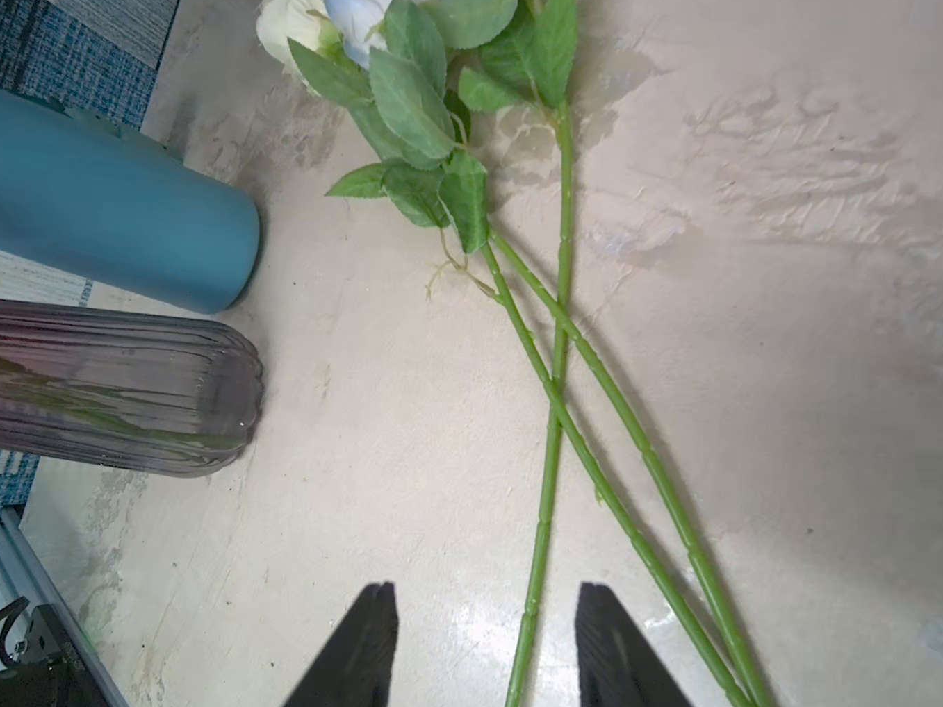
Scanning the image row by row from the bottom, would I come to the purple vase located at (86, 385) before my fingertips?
no

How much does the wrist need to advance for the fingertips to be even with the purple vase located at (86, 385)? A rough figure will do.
16 centimetres

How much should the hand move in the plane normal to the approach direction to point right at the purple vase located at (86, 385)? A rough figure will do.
23 centimetres left, then 5 centimetres down

